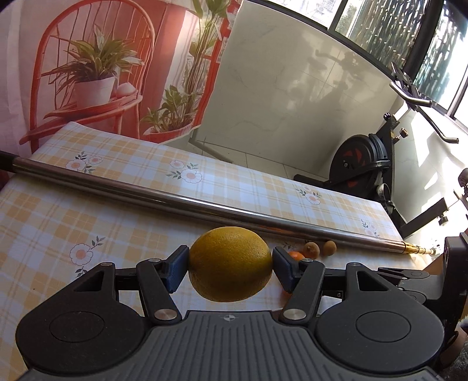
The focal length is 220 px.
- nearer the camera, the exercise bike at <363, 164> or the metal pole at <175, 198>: The metal pole.
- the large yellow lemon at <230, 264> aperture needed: 5.0 cm.
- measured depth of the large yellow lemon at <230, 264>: 11.6 cm.
